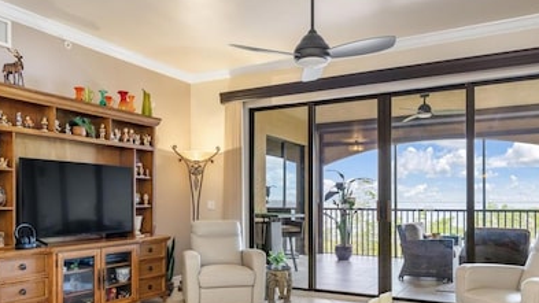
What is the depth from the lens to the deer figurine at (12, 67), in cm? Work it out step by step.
Edges: (12, 49), (13, 85)
True size parallel to the image plane: about 31.1 cm
Apparent size = sqrt((13 - 12)^2 + (85 - 49)^2) = 36 px
Focal length: about 440 px
Depth = focal length * true size / apparent size = 440 * 31.1 / 36 = 380.1 cm
